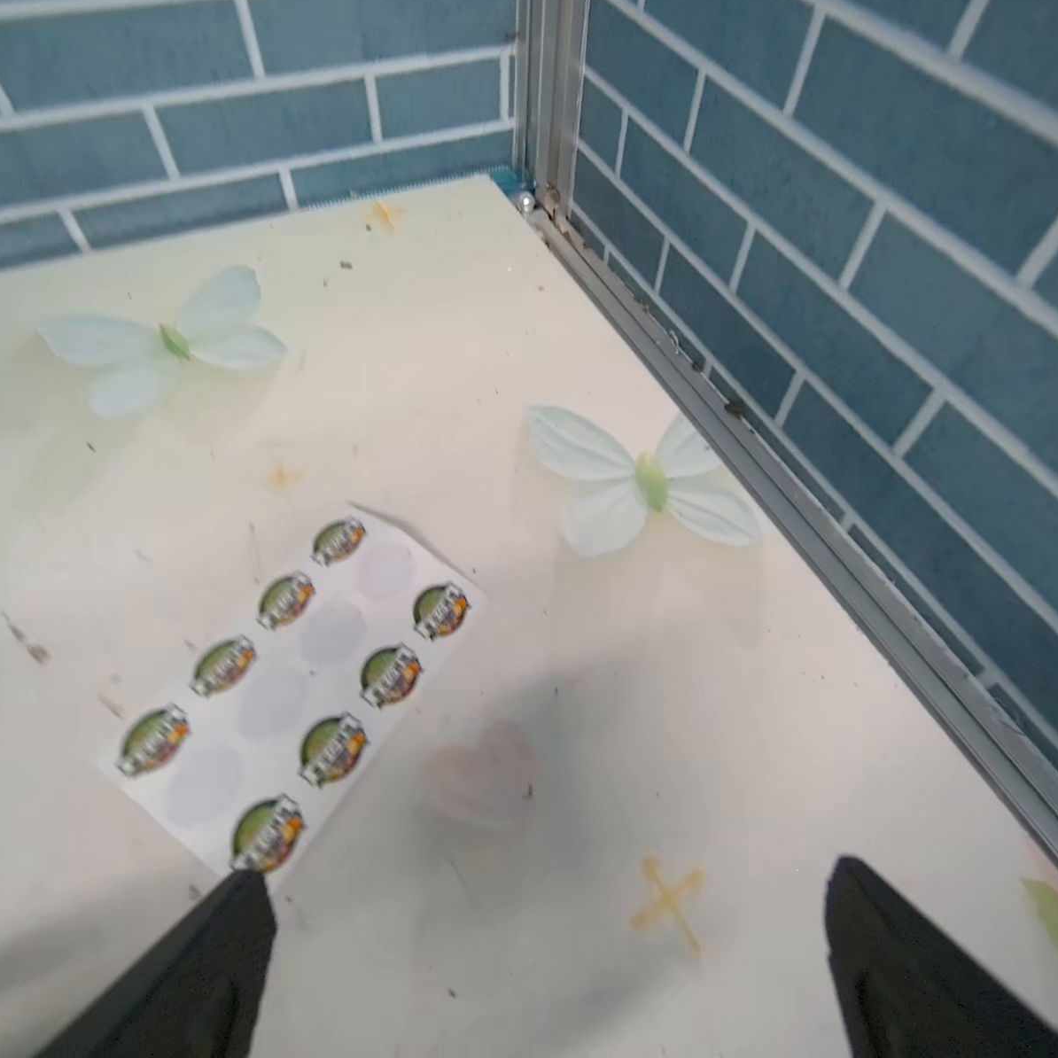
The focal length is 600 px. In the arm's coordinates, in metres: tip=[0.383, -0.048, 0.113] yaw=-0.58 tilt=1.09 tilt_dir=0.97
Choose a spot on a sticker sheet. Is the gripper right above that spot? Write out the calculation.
Sticker sheet: at (297, 696)
Spot straight below the gripper: (523, 944)
Gap right in the image ≈ -0.080 m
Gap up in the image ≈ 0.068 m
Image right, in the arm's axes = (cos(yaw), sin(yaw)) = (cos(-0.58), sin(-0.58)) = (0.836, -0.548)
Image up, in the arm's axes = (-sin(yaw), cos(yaw)) = (0.548, 0.836)
Move = gap right × image right + gap up × image up = -0.080 × (0.836, -0.548) + 0.068 × (0.548, 0.836) = (-0.030, 0.101) m
Goal = tip + move = (0.383, -0.048) + (-0.030, 0.101) = (0.353, 0.053) m
Distance to move = √((-0.030)² + 0.101²) = 0.105 m
Lined up (within 0.02 m)? 0.105 ≥ 0.02, so no
